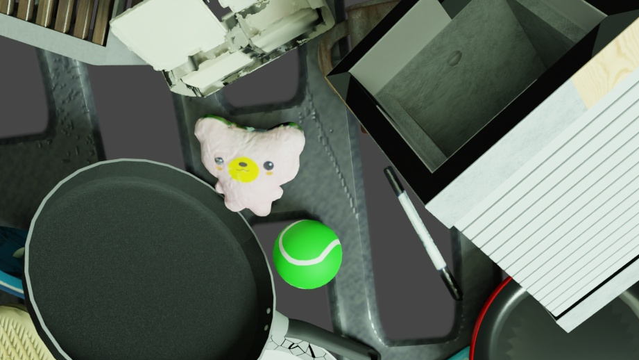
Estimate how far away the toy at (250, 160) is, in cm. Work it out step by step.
Edges: (194, 135), (305, 136)
Real size ~ 10.2 cm
Apparent size = sqrt((305 - 194)**2 + (136 - 135)**2) = 111 px
Focal length ~ 640 px
Distance = focal length * real size / apparent size = 640 * 10.2 / 111 = 58.8 cm
